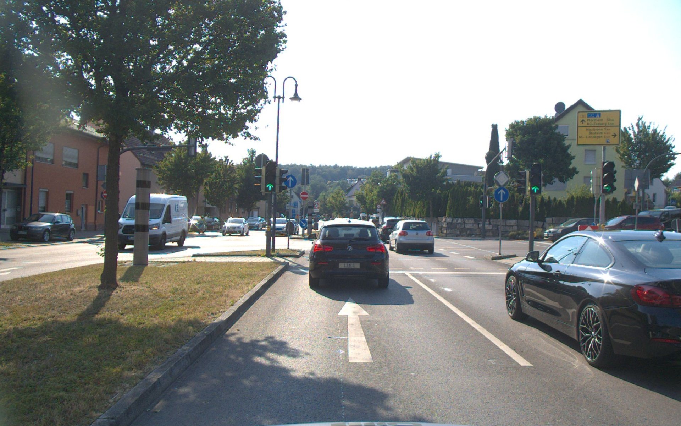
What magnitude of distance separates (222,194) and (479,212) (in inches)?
1304

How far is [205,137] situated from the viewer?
36.6 feet

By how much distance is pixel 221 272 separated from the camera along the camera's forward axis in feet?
47.3

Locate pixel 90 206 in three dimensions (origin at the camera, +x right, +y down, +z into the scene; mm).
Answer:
(-19885, -198, 44509)

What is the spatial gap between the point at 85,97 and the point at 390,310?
604 centimetres

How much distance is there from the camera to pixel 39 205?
122 ft

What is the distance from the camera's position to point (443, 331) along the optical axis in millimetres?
7828

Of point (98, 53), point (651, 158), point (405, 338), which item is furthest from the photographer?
point (651, 158)

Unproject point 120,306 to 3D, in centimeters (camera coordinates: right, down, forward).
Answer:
(-352, 143, 892)

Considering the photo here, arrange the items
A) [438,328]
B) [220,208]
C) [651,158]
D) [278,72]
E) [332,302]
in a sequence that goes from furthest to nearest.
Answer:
[220,208]
[651,158]
[278,72]
[332,302]
[438,328]

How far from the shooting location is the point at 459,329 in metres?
7.90

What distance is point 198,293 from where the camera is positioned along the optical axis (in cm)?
1062

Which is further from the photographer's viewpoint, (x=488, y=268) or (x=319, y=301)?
(x=488, y=268)

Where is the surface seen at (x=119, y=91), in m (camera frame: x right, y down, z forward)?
(-4.06, -2.03, 10.28)

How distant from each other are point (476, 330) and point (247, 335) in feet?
10.3

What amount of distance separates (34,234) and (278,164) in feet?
46.3

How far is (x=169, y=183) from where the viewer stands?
5343 centimetres

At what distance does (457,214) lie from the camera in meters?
51.5

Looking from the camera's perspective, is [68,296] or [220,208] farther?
[220,208]

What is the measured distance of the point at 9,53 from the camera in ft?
26.5

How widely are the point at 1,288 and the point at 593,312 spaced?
10217mm

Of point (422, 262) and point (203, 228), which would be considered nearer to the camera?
point (422, 262)

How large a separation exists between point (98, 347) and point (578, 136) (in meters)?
19.4
